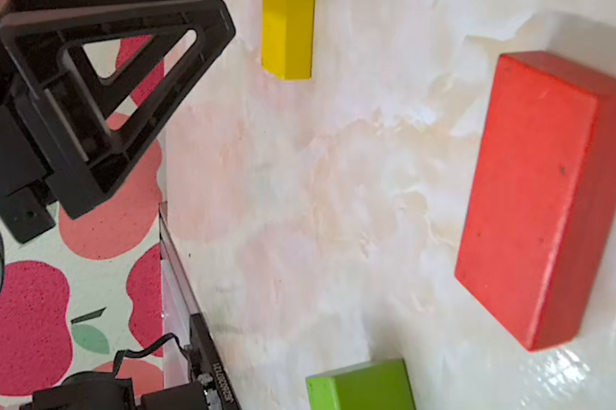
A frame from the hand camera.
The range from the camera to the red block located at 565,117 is 12 cm.
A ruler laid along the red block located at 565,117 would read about 6 cm.
